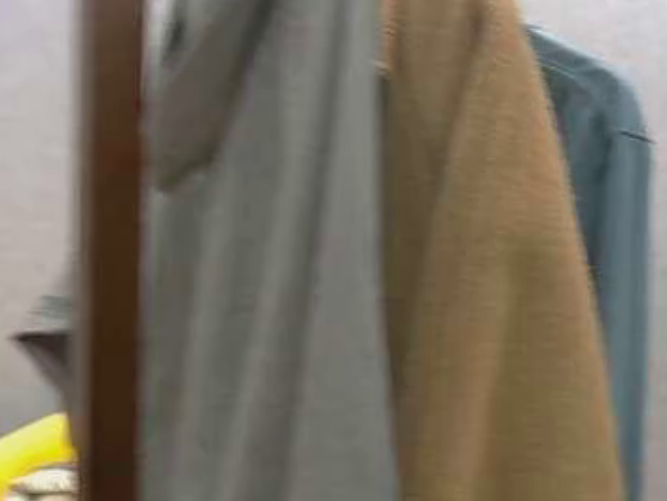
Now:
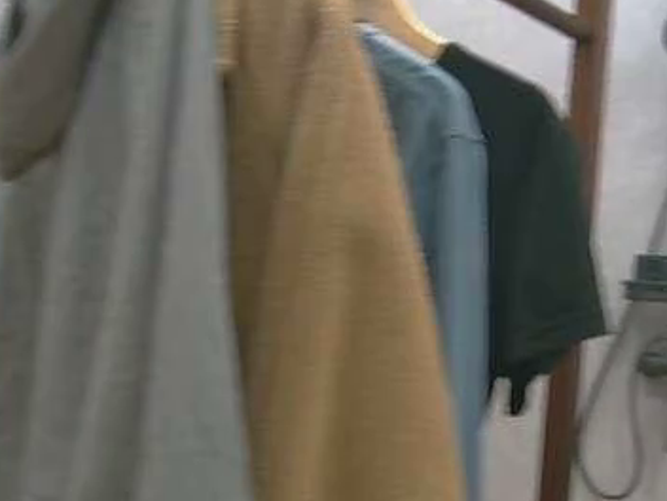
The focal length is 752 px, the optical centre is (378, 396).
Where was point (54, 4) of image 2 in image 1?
[213, 15]
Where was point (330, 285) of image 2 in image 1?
[489, 298]
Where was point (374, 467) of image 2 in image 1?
[532, 497]
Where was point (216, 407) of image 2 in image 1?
[367, 428]
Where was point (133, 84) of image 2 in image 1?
[289, 92]
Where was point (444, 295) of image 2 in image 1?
[609, 308]
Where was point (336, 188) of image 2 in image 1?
[497, 194]
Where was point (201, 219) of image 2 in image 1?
[355, 229]
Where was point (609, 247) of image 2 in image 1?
out of view
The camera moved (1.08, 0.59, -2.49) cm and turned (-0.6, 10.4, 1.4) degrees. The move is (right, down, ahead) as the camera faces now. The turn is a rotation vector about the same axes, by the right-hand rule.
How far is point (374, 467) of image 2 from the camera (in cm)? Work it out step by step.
Same point in image 1: (532, 497)
Lens distortion: small
Without the rotation = (532, 497) rotated by (0.6, -10.4, -1.4) degrees = (396, 485)
Parallax in x = 396 - 374 = 22 px
Pixels from centre = 396 - 378 = 18 px
Depth = (focal length · move right - pixels from centre · move ahead) / parallax = (752 · 1.08 - 18 · (-2.49)) / 22 = (812.16 - (-44.82)) / 22 = 856.98 / 22 = 39.0 cm
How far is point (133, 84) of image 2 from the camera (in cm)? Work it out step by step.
Same point in image 1: (289, 92)
Lens distortion: small
Without the rotation = (289, 92) rotated by (0.6, -10.4, -1.4) degrees = (137, 74)
Parallax in y = 74 - 84 = -10 px
Pixels from centre = 74 - 396 = -322 px
Depth = (focal length · move down - pixels from centre · move ahead) / parallax = (752 · 0.59 - (-322) · (-2.49)) / (-10) = (443.68 - 801.78) / (-10) = -358.1 / (-10) = 35.8 cm
